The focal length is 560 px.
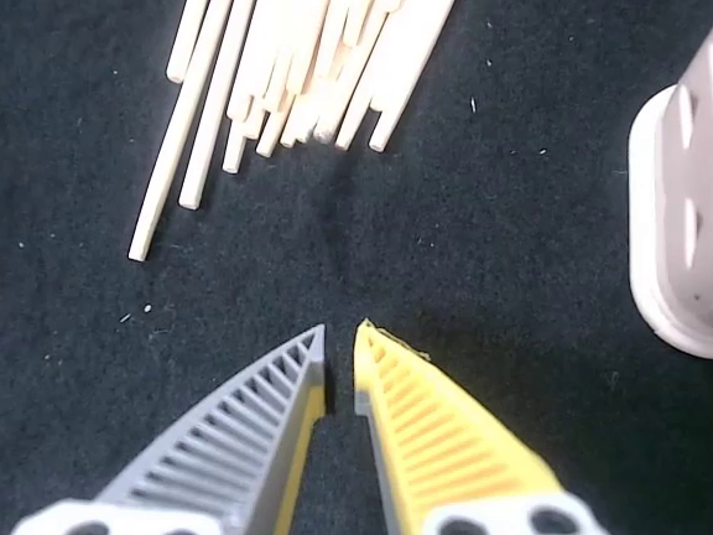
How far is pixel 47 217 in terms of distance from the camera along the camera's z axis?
0.177 m

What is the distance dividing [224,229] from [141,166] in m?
0.036

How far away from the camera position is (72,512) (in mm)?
74

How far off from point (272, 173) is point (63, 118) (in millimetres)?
76

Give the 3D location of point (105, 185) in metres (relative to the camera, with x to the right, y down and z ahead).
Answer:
(-0.078, -0.026, 0.176)

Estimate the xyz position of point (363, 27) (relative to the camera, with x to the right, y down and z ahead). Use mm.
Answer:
(2, -71, 165)

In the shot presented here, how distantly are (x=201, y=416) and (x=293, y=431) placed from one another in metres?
0.017

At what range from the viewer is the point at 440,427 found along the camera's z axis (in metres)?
0.098

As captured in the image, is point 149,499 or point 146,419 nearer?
point 149,499

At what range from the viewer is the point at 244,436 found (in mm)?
95

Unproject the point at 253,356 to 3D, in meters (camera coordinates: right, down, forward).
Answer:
(-0.028, 0.024, 0.156)

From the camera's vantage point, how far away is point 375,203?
0.523ft

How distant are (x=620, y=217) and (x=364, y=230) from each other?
0.068 meters

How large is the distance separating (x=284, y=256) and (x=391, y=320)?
1.41 inches

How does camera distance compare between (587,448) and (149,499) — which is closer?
(149,499)

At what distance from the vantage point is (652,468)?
0.441 feet

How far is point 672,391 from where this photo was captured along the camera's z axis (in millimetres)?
137

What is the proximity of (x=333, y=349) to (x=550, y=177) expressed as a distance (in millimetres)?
75

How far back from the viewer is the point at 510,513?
0.249 feet

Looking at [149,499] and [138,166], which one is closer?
[149,499]

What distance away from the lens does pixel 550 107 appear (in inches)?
6.18
